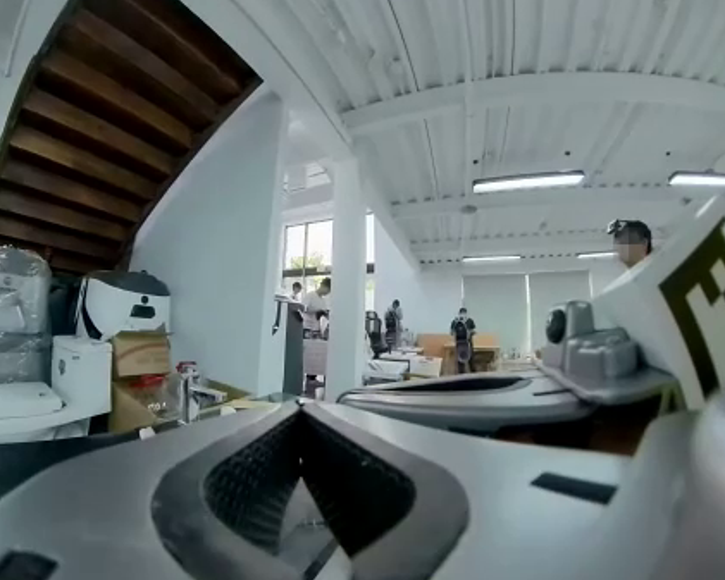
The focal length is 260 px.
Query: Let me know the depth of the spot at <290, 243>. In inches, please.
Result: About 190.3 in
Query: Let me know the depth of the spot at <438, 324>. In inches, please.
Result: About 220.8 in
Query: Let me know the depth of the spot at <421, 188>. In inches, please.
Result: About 131.1 in
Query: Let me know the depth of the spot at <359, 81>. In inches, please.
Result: About 65.7 in
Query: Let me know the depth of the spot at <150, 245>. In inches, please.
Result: About 68.8 in
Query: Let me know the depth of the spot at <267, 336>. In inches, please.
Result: About 53.8 in
